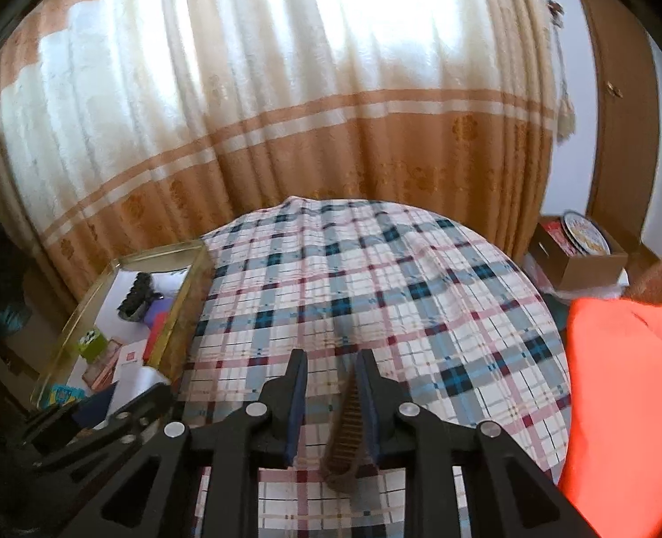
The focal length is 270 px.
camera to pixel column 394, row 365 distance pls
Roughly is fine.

about 21 cm

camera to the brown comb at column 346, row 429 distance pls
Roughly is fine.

about 16 cm

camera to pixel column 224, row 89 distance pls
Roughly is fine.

about 48 cm

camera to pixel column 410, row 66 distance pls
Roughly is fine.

about 50 cm

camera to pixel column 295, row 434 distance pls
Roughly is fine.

about 8 cm

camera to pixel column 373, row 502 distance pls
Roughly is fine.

about 12 cm

